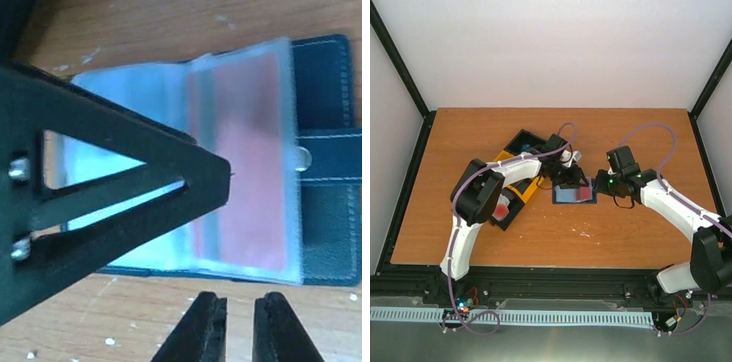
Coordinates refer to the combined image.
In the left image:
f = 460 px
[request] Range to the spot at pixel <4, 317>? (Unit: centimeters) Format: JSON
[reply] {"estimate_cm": 12.3}
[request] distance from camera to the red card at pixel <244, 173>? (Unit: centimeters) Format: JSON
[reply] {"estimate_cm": 19.0}
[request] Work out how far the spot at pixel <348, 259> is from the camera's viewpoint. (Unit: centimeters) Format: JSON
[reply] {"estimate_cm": 18.2}
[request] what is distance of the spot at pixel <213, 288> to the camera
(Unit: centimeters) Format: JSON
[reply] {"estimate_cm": 21.9}
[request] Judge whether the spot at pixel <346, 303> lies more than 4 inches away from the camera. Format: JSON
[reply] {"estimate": true}
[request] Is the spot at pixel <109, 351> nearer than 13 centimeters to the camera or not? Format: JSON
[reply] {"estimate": false}
